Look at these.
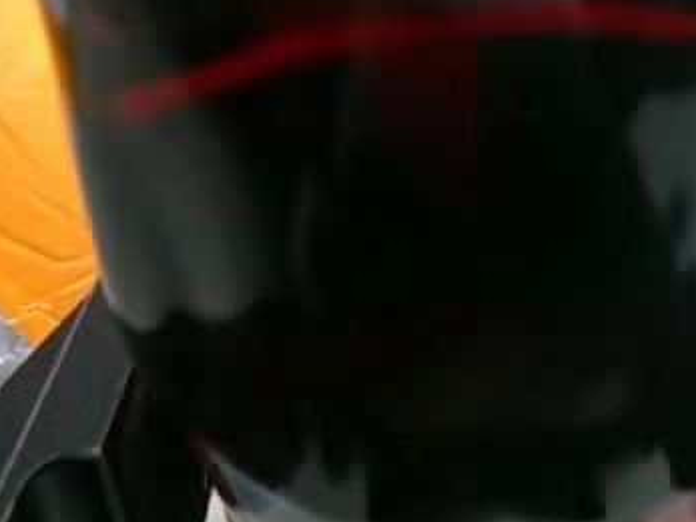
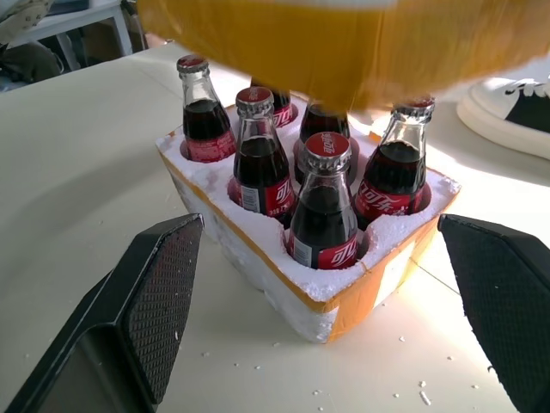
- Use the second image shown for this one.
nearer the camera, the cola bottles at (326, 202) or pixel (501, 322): pixel (501, 322)
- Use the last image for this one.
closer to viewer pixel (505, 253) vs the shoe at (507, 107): pixel (505, 253)
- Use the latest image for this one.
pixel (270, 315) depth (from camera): 12 inches
